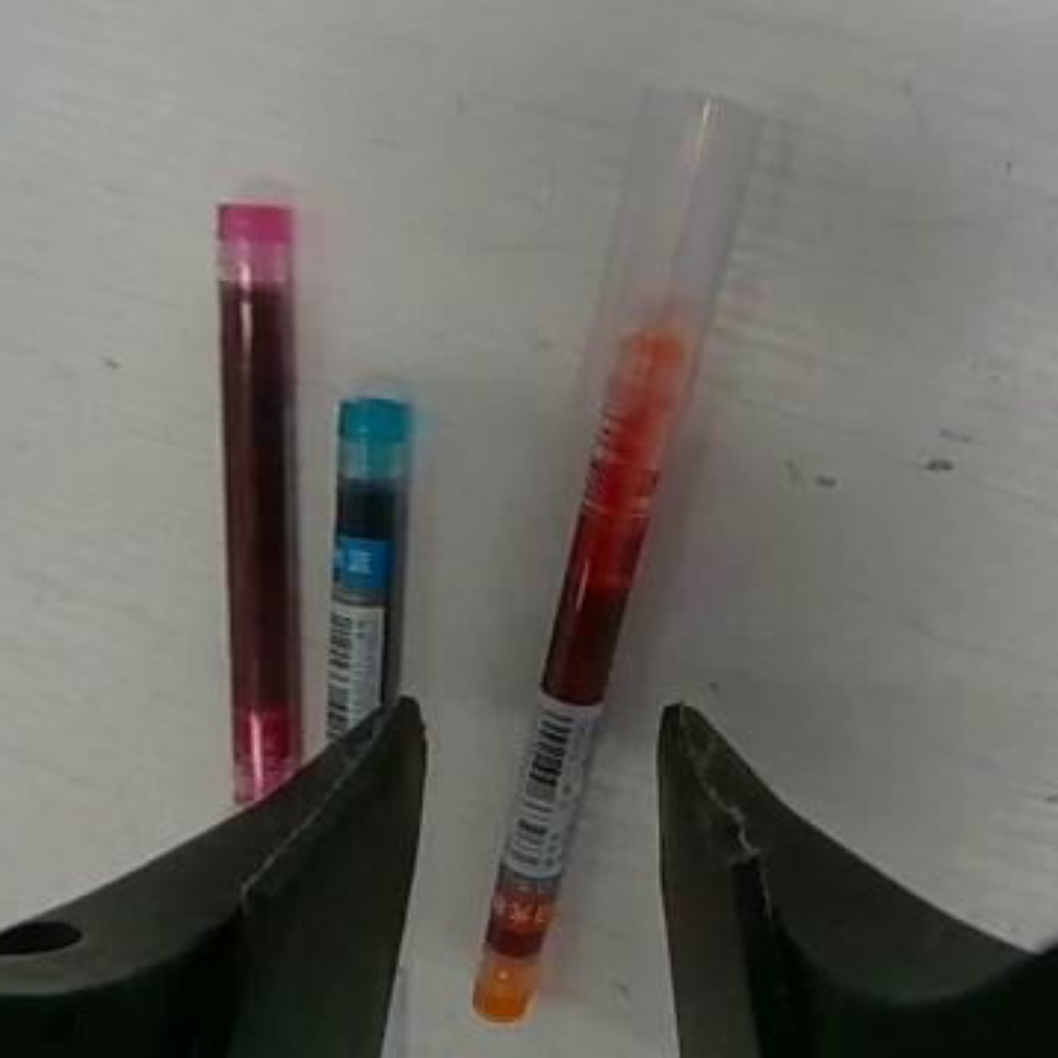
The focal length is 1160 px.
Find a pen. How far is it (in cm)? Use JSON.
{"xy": [693, 143], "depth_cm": 15.0}
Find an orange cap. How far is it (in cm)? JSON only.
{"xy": [509, 979], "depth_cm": 18.4}
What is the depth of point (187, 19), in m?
0.16
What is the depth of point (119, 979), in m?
0.07
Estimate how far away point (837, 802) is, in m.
0.17
